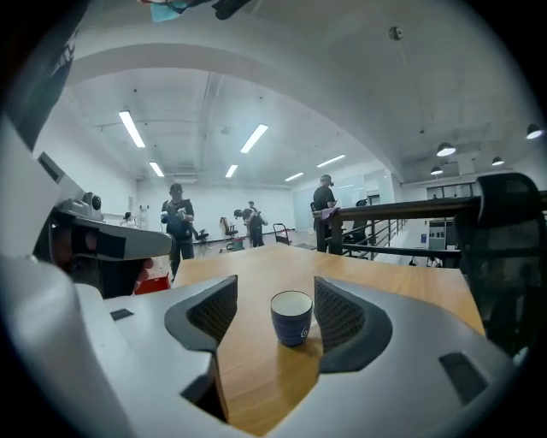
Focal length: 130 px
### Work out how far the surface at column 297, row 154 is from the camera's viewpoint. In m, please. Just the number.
5.0

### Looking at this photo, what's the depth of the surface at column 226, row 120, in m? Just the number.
2.8

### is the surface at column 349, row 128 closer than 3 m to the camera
yes

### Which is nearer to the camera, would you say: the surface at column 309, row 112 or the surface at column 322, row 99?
surface at column 322, row 99

